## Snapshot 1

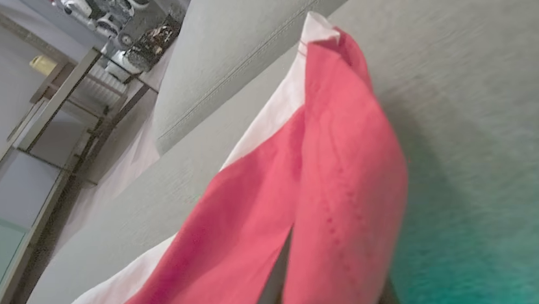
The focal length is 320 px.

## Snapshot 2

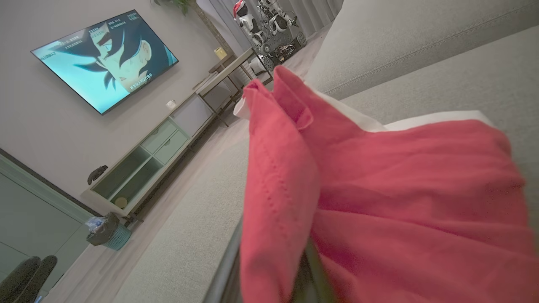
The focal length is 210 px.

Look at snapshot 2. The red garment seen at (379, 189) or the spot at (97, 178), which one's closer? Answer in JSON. {"answer": "red garment seen at (379, 189)"}
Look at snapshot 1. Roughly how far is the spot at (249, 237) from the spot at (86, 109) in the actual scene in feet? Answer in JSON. {"answer_ft": 9.9}
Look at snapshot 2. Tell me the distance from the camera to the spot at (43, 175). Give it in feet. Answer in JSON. {"answer_ft": 5.3}
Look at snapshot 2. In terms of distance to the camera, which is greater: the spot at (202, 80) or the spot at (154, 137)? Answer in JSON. {"answer": "spot at (202, 80)"}
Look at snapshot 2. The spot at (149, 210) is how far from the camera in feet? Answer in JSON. {"answer_ft": 6.4}
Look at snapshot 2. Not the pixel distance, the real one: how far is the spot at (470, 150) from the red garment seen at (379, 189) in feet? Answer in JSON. {"answer_ft": 0.2}
